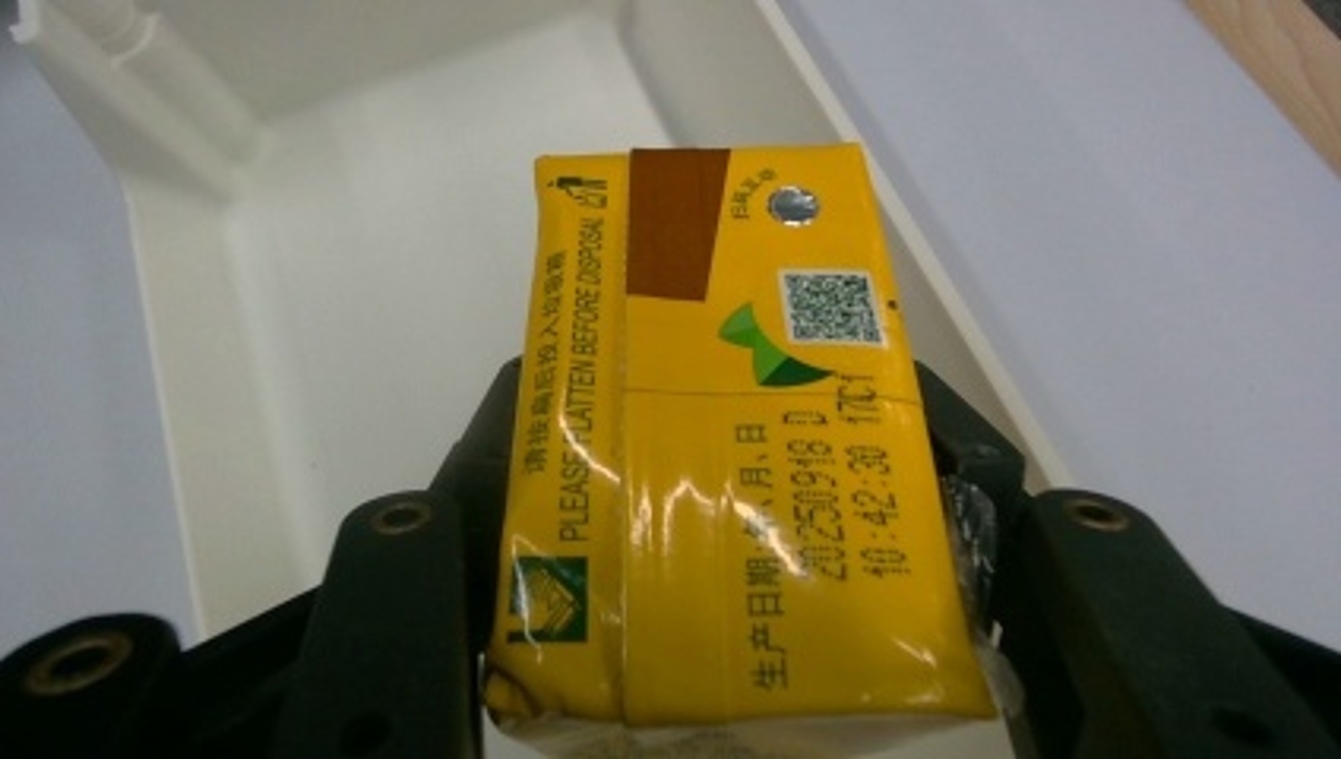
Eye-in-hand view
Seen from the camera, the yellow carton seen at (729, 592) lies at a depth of 2.6 in.
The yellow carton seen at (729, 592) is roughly 1.7 in across.
